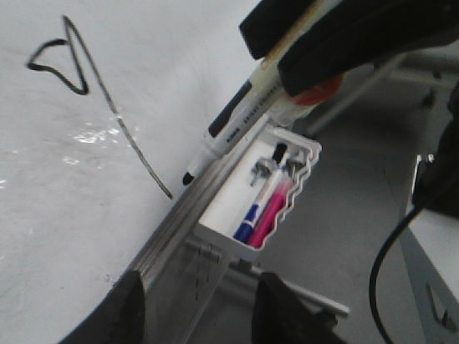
> distance left right from fingers to the small tray at (x=267, y=201)?
(A) left by 9 cm (B) right by 9 cm
B
> how much further does the gripper need to advance to be level with the small tray at (x=267, y=201)
(A) 154 cm (B) 59 cm (C) 95 cm (D) 36 cm
D
